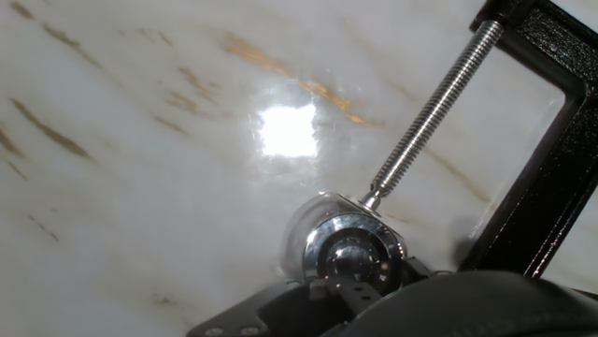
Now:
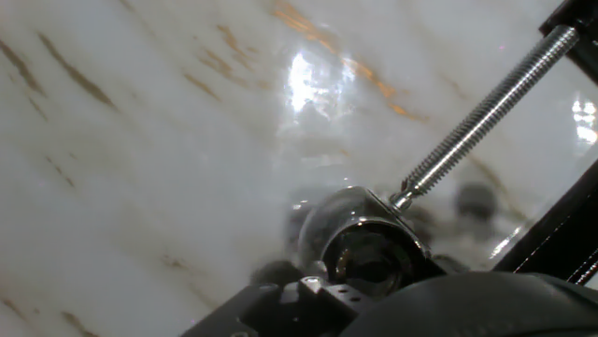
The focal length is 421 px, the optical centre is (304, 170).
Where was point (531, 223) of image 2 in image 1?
[495, 204]
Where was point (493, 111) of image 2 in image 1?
[439, 106]
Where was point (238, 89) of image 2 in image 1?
[205, 122]
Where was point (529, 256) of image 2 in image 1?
[500, 235]
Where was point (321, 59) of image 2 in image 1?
[278, 84]
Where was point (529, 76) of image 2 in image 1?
[466, 69]
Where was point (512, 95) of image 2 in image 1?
[453, 88]
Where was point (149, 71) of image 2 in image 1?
[120, 119]
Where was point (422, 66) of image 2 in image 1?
[371, 77]
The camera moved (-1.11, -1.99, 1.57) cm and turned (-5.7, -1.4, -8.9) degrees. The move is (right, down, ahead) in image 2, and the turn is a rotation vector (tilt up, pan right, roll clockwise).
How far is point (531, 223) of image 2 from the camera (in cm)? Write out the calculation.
In image 1: (495, 204)
Lens distortion: small
With the camera's turn undone = (495, 204) rotated by (5.7, 1.4, 8.9) degrees = (502, 192)
Shift in y = 192 - 223 = -31 px
Pixels from centre = 192 - 170 = 22 px
Depth = (focal length * move down - pixels from centre * move ahead) / shift = (421 * (-1.99) - 22 * 1.57) / (-31) = (-837.79 - 34.54) / (-31) = -872.33 / (-31) = 28.1 cm
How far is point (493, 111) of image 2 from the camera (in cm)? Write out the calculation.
In image 1: (439, 106)
Lens distortion: small
With the camera's turn undone = (439, 106) rotated by (5.7, 1.4, 8.9) degrees = (465, 85)
Shift in x = 465 - 493 = -28 px
Pixels from centre = 465 - 304 = 161 px
Depth = (focal length * move right - pixels from centre * move ahead) / shift = (421 * (-1.11) - 161 * 1.57) / (-28) = (-467.31 - 252.77) / (-28) = -720.08 / (-28) = 25.7 cm
